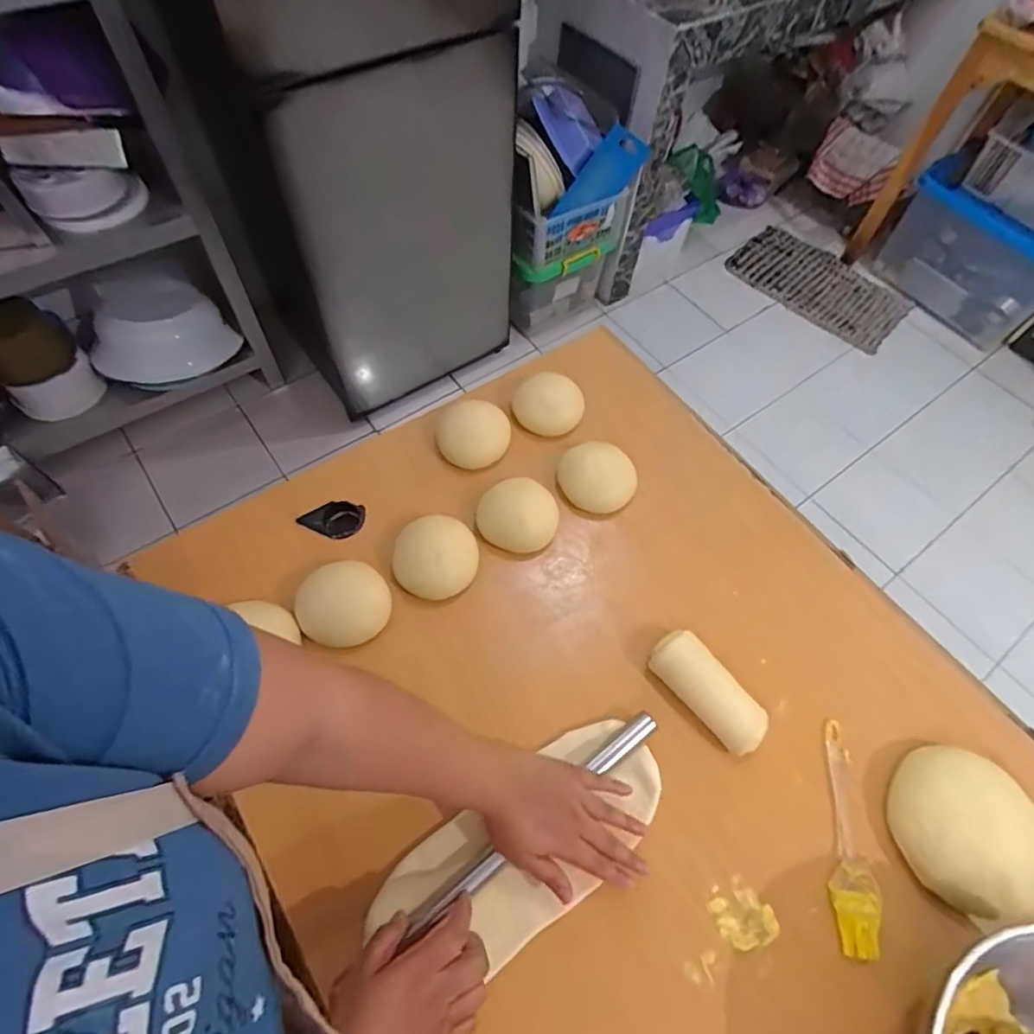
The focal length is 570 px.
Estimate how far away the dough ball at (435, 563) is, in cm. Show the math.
Edges: (391, 558), (479, 558)
Real span across the view ≈ 10.2 cm
Span in the image = 479 - 391 = 88 px
Depth = focal length × real span / span in the image = 570 × 10.2 / 88 = 66.1 cm
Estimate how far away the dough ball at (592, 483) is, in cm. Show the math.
Edges: (556, 478), (637, 478)
Real span across the view ≈ 10.3 cm
Span in the image = 637 - 556 = 81 px
Depth = focal length × real span / span in the image = 570 × 10.3 / 81 = 72.5 cm
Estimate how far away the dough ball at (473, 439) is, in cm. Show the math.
Edges: (435, 434), (511, 434)
Real span across the view ≈ 10.0 cm
Span in the image = 511 - 435 = 76 px
Depth = focal length × real span / span in the image = 570 × 10.0 / 76 = 75.0 cm
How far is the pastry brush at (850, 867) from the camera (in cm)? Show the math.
Edges: (824, 725), (877, 959)
Real span across the view ≈ 23.4 cm
Span in the image = √((877 - 824)² + (959 - 725)²) = 240 px
Depth = focal length × real span / span in the image = 570 × 23.4 / 240 = 55.6 cm
